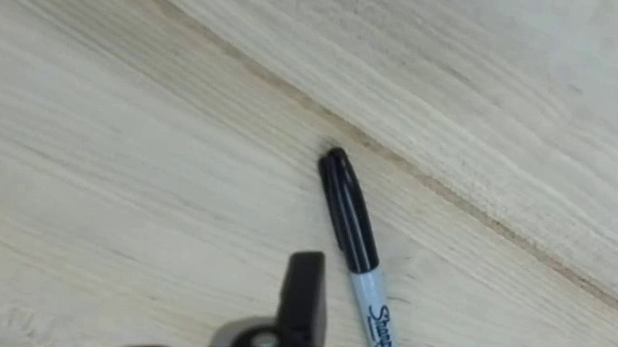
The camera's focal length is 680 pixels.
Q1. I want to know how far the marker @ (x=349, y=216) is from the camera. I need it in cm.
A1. 25.6 centimetres

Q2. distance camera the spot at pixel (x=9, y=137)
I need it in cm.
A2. 25.0 centimetres

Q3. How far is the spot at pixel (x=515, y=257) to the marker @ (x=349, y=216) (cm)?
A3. 7.8 centimetres

